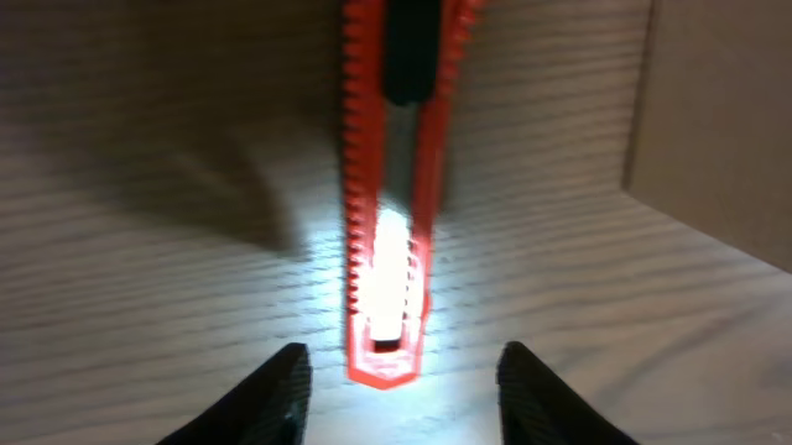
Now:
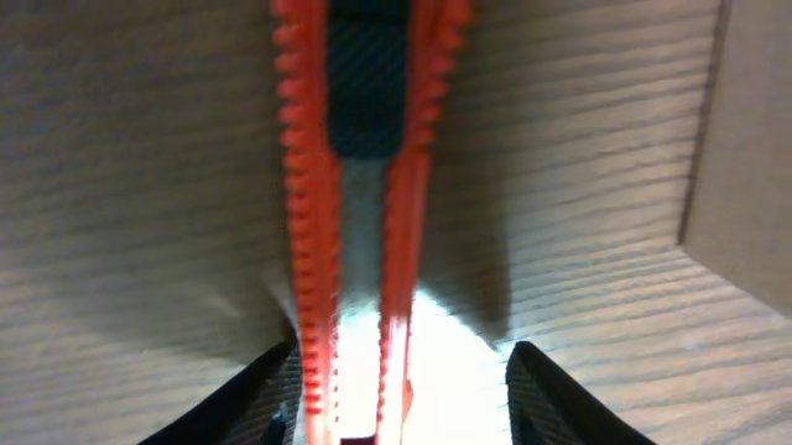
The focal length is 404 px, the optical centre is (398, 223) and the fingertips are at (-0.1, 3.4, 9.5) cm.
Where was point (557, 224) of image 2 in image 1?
[533, 168]
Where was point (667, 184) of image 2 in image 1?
[614, 140]
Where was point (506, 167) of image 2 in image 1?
[497, 119]
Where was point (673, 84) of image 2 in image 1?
[618, 62]
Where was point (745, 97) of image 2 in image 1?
[666, 73]
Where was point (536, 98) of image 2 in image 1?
[520, 67]
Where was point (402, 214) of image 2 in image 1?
[425, 146]
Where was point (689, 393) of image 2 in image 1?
[631, 316]
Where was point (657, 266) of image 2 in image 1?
[608, 206]
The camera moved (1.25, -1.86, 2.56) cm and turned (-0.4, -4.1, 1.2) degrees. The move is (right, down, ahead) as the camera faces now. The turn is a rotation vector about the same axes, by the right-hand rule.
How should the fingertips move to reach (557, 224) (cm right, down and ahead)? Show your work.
Same point in image 1: (533, 168)
Lens distortion: small
Corrected for the turn = (533, 168) rotated by (0.4, 4.1, -1.2) degrees = (565, 160)
Parallax in y = 160 − 224 = -64 px
Pixels from centre = 160 − 223 = -63 px
Depth = (focal length × move down − pixels from centre × move ahead) / parallax = (404 × (-1.86) − (-63) × 2.56) / (-64) = (-751.44 − (-161.28)) / (-64) = -590.16 / (-64) = 9.2 cm
Right of the camera = (x − centre x) × depth / focal length = (557 − 398) × 9.2 / 404 = 3.6 cm
Down from the camera = (y − centre y) × depth / focal length = (224 − 223) × 9.2 / 404 = 0.0 cm
Offset = (right, down, depth) − fingertips = (3.6, 0.0, 9.2) − (-0.1, 3.4, 9.5) = (3.7, -3.4, -0.3) cm
Between the fingers? no
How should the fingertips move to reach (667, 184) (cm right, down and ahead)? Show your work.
Same point in image 1: (614, 140)
Lens distortion: small
Corrected for the turn = (614, 140) rotated by (0.4, 4.1, -1.2) degrees = (651, 128)
Parallax in y = 128 − 184 = -56 px
Pixels from centre = 128 − 223 = -95 px
Depth = (focal length × move down − pixels from centre × move ahead) / parallax = (404 × (-1.86) − (-95) × 2.56) / (-56) = (-751.44 − (-243.2)) / (-56) = -508.24 / (-56) = 9.1 cm
Right of the camera = (x − centre x) × depth / focal length = (667 − 398) × 9.1 / 404 = 6.1 cm
Down from the camera = (y − centre y) × depth / focal length = (184 − 223) × 9.1 / 404 = -0.9 cm
Offset = (right, down, depth) − fingertips = (6.1, -0.9, 9.1) − (-0.1, 3.4, 9.5) = (6.2, -4.3, -0.4) cm
Between the fingers? no
